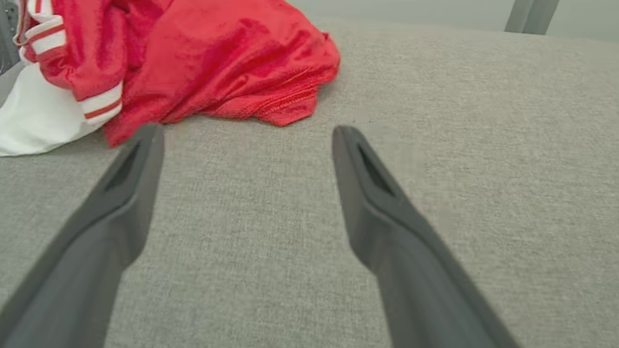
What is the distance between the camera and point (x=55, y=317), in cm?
6.1 centimeters
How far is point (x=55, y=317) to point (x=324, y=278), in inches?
6.6 inches
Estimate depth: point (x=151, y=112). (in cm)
26.4 centimeters
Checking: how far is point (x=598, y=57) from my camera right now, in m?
0.438 meters
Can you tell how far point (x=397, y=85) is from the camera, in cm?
35.1 centimeters
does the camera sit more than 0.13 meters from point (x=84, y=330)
no
